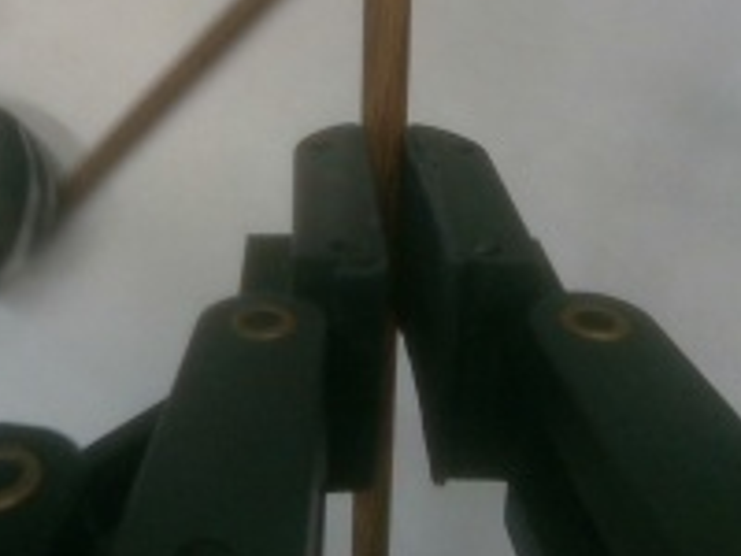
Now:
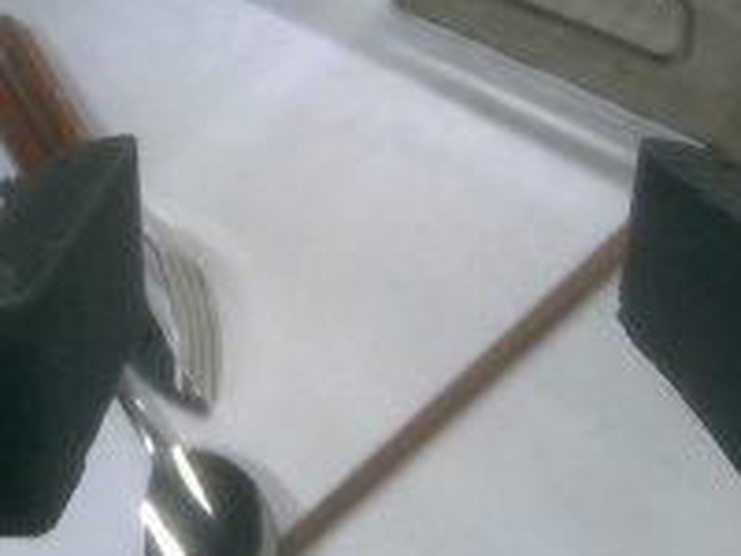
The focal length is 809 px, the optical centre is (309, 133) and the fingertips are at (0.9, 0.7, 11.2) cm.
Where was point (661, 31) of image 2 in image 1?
out of view
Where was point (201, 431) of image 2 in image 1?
out of view
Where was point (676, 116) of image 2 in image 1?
out of view
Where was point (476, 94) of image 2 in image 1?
out of view
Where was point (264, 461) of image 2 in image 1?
[38, 101]
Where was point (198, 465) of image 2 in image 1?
out of view
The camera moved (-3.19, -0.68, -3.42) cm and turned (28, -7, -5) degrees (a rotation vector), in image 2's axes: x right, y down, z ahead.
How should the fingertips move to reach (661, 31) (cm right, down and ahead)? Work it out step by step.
In image 1: out of view, so can't triangulate
Depth by eye ≈ 25.2 cm
Right of the camera = (x - centre x) · depth / focal length = (661 - 309) · 25.2 / 809 = 11.0 cm
Down from the camera = (y - centre y) · depth / focal length = (31 - 133) · 25.2 / 809 = -3.2 cm
From the fingertips = (right, down, depth) - fingertips = (11.0, -3.2, 25.2) - (0.9, 0.7, 11.2) = (10.1, -3.9, 14.0) cm
If I closed now, would that point be between the fingertips? no
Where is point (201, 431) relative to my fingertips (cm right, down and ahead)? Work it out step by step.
In image 1: out of view, so can't triangulate
Depth by eye ≈ 22.6 cm
Right of the camera = (x - centre x) · depth / focal length = (201 - 309) · 22.6 / 809 = -3.0 cm
Down from the camera = (y - centre y) · depth / focal length = (431 - 133) · 22.6 / 809 = 8.3 cm
From the fingertips = (right, down, depth) - fingertips = (-3.0, 8.3, 22.6) - (0.9, 0.7, 11.2) = (-3.9, 7.6, 11.4) cm
If I closed now, would that point be between the fingertips? no
